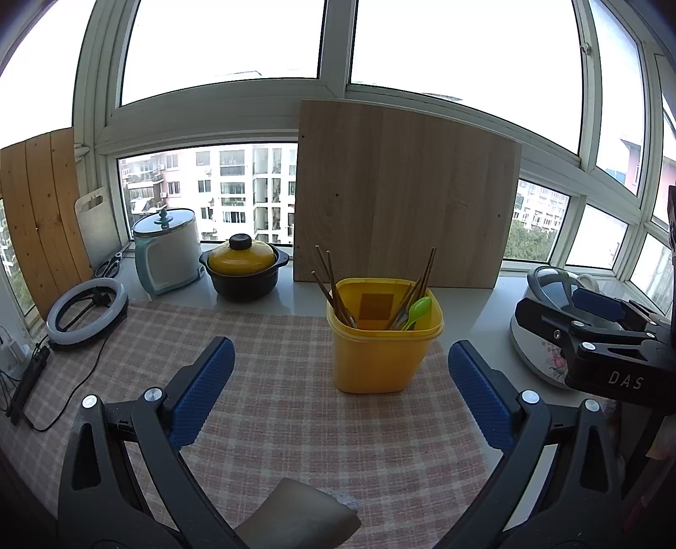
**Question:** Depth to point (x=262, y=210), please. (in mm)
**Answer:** 675 millimeters

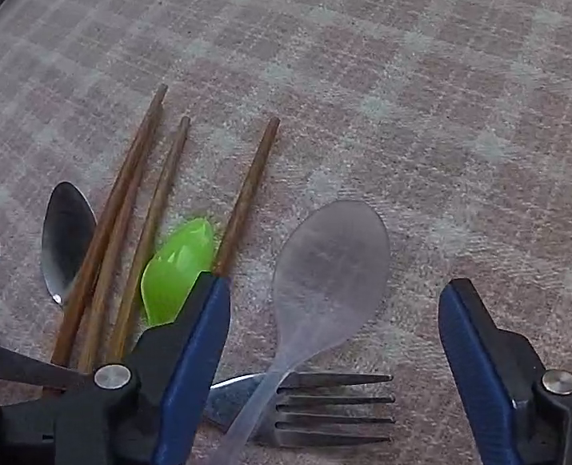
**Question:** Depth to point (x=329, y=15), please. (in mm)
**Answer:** 213 millimeters

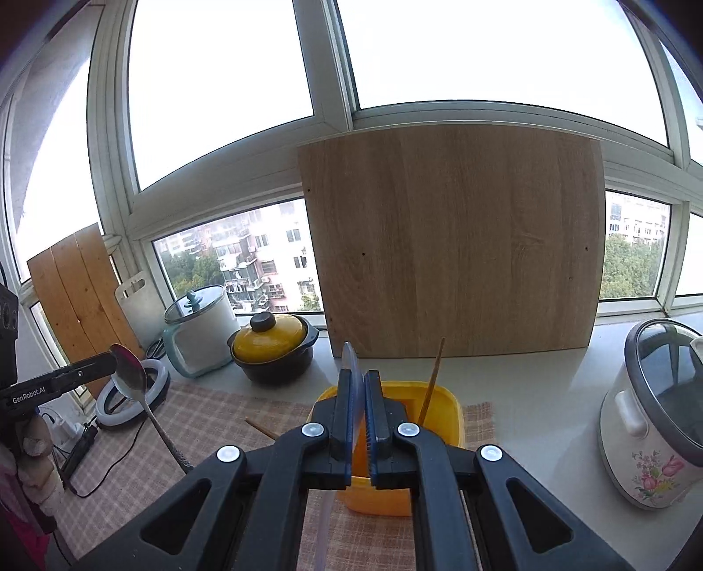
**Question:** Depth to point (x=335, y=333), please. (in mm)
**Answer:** 525 millimeters

